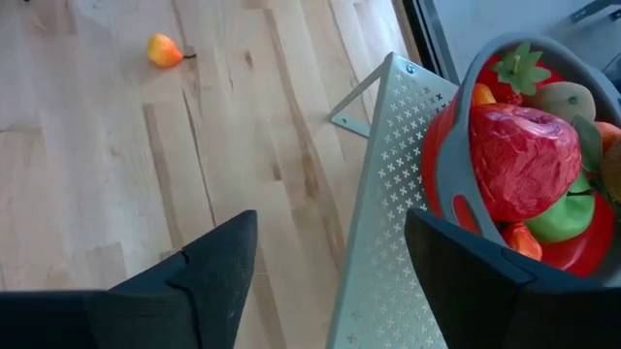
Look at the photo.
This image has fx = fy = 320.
(1) After turning this image a quarter turn clockwise, is the red apple seen at <525, 145> above or below the small orange fruit seen at <165, 54>?
Solution: below
(2) If the red apple seen at <525, 145> drifted to the right in the image and the small orange fruit seen at <165, 54> didn't move, would the two get closer horizontally?
Solution: no
